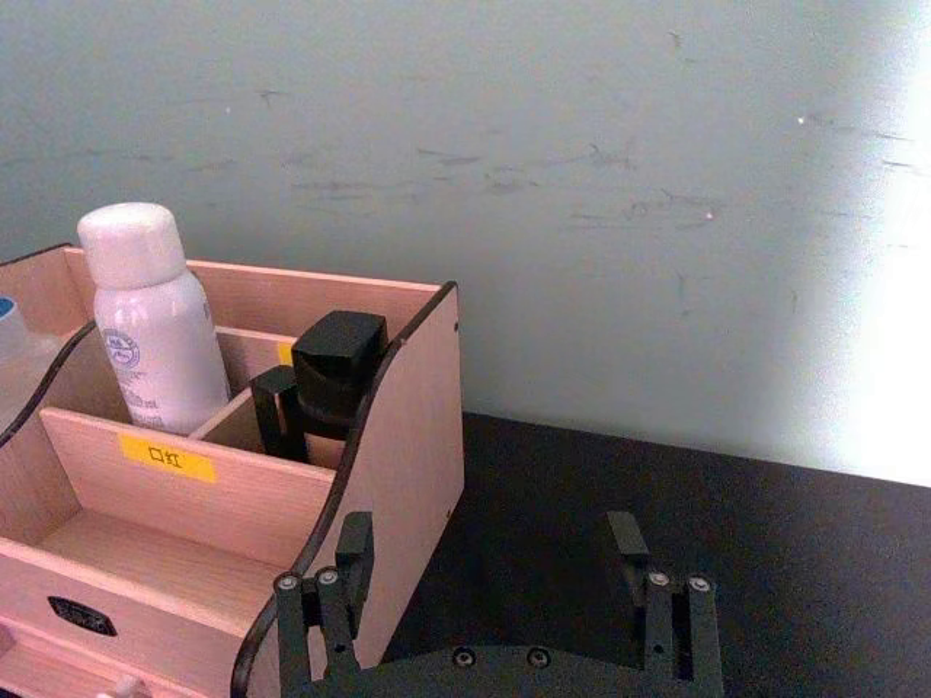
Q1. What's the overall length of the bottle at pixel [150, 301] in millimetres?
A1. 100 millimeters

Q2. Tell me the distance from the viewpoint to the bottle at pixel [150, 301]. In millimetres, please.
A2. 230 millimeters

